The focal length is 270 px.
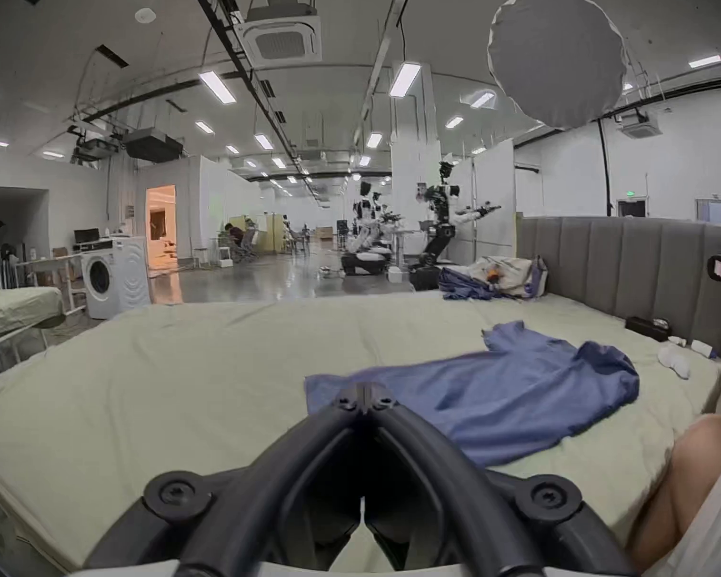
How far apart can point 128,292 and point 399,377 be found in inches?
116.78

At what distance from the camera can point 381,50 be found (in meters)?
3.685

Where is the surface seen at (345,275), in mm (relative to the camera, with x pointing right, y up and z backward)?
(-256, 226, -4608)

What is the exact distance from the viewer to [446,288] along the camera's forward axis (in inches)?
47.70

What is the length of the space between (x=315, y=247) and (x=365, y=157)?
3090 mm

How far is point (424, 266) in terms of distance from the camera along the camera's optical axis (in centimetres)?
293.4

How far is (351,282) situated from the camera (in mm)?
4041

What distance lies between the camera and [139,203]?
5.638 m

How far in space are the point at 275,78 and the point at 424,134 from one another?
13.758 ft

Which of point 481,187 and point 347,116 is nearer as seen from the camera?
point 481,187

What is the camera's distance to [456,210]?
8.845 ft

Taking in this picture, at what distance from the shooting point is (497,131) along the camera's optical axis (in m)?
7.165

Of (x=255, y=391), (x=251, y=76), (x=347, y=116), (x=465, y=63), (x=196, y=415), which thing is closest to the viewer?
(x=196, y=415)

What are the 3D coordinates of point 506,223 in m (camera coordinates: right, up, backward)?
(1.703, 0.738, -2.794)

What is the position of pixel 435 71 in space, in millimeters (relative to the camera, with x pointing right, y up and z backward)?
(1957, 5600, -5320)

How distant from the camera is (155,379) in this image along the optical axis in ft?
1.557

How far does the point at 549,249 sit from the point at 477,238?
272.3 centimetres

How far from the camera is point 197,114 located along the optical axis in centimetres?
552.5

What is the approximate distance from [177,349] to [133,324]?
0.404m

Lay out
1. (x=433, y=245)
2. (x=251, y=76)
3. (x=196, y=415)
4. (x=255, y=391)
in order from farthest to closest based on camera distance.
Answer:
(x=251, y=76), (x=433, y=245), (x=255, y=391), (x=196, y=415)

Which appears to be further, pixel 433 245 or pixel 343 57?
pixel 343 57

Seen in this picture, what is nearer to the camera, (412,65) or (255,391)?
(255,391)

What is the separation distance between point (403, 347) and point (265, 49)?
3913 mm
